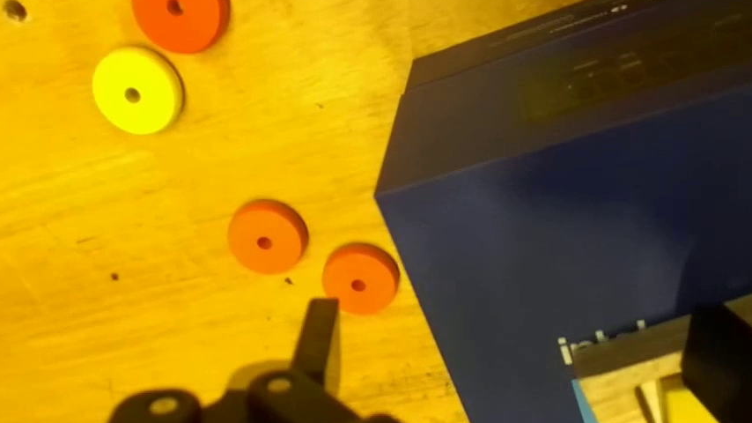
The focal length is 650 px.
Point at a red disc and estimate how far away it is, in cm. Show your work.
Pixel: (181, 3)
Opposite edges: (132, 5), (229, 5)
Apparent size = 229 - 132 = 97 px
Actual size: about 3.8 cm
Distance from the camera = focal length * actual size / apparent size = 650 * 3.8 / 97 = 25.5 cm
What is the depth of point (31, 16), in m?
0.27
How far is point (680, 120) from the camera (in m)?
0.14
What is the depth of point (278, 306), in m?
0.34
